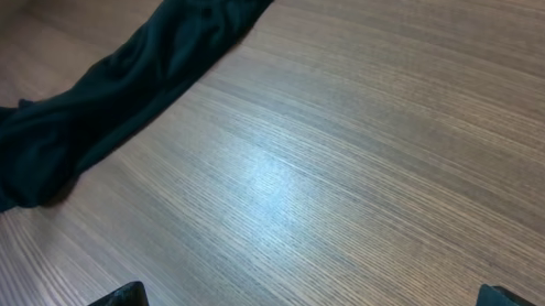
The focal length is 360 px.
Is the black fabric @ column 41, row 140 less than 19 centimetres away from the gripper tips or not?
no
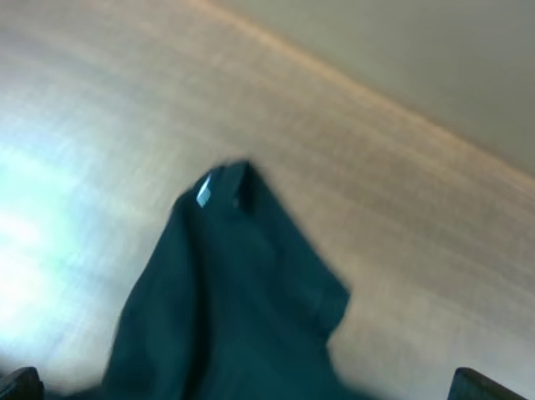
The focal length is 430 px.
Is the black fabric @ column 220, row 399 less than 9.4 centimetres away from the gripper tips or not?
no
